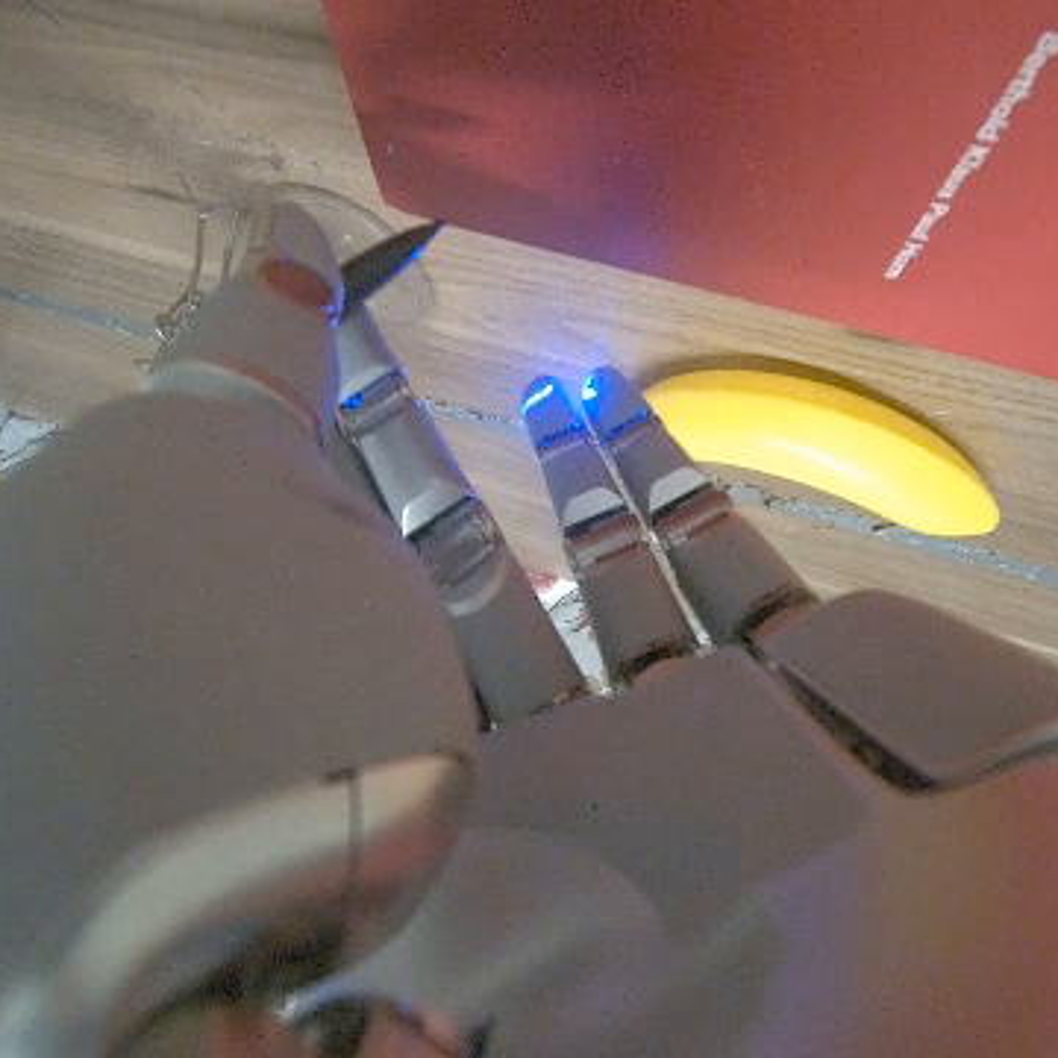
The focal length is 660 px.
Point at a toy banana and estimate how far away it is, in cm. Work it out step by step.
Position in the image: (824, 445)
Edges: (651, 385), (992, 495)
Span in the image = √((992 - 651)² + (495 - 385)²) = 358 px
Real span ≈ 14.1 cm
Depth = focal length × real span / span in the image = 660 × 14.1 / 358 = 26.0 cm
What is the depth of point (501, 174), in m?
0.17
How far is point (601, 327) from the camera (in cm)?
26.7
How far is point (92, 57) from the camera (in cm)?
22.1
